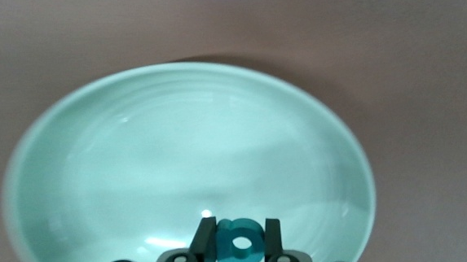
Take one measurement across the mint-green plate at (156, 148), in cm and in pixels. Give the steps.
Physical size ≈ 18.0 cm
Edge pixels: (5, 185), (364, 155)
Size in the image = √((364 − 5)² + (185 − 155)²) = 360 px
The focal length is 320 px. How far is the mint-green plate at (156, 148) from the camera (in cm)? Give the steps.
Distance from the camera = focal length × physical size ÷ size in the image = 320 × 18.0 ÷ 360 = 16.0 cm
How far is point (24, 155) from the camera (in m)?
0.149
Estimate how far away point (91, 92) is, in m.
0.137
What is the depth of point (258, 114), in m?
0.167
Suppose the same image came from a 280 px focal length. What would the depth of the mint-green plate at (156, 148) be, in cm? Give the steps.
Distance from the camera = focal length × physical size ÷ size in the image = 280 × 18.0 ÷ 360 = 14.0 cm
